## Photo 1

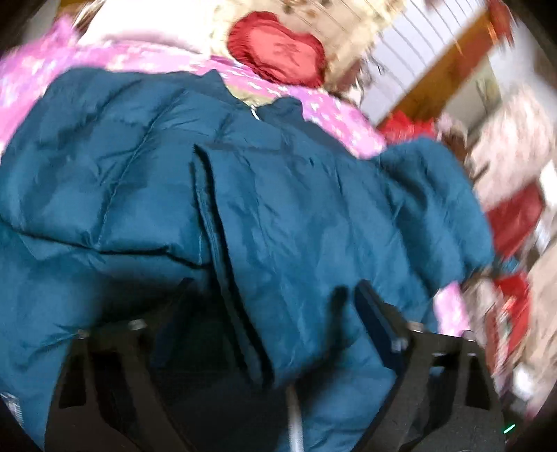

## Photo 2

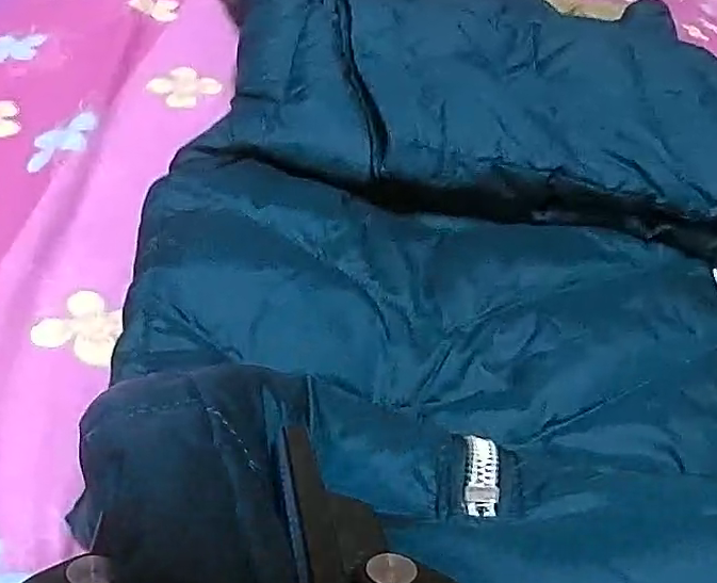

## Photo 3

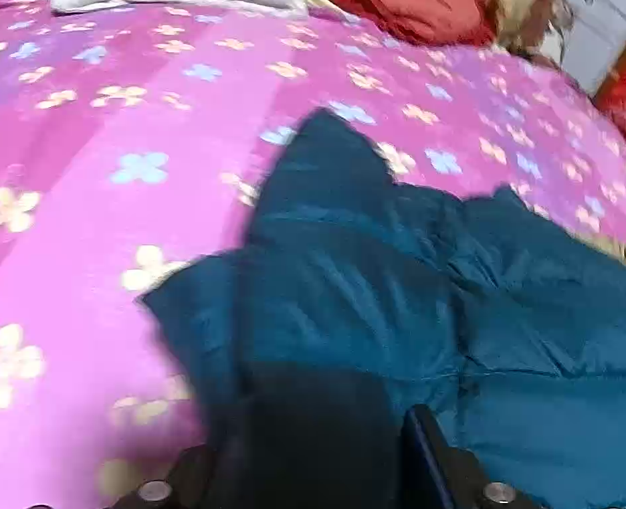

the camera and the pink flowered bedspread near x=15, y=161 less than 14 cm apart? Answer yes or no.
no
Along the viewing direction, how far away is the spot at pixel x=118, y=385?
15.1 cm
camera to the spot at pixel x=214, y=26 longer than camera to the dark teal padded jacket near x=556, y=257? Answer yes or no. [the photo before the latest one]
yes
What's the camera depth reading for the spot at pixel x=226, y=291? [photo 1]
9.8 cm
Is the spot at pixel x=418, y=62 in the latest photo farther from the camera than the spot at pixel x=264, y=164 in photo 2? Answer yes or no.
yes
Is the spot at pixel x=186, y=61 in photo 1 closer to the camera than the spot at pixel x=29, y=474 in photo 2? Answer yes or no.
no
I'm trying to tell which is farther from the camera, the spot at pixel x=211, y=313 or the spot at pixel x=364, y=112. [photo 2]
the spot at pixel x=364, y=112
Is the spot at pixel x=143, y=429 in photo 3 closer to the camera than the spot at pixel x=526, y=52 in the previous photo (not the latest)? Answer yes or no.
yes
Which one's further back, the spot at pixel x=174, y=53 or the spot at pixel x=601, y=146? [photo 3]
the spot at pixel x=601, y=146
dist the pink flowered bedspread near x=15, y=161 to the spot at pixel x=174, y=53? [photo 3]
22.2 cm
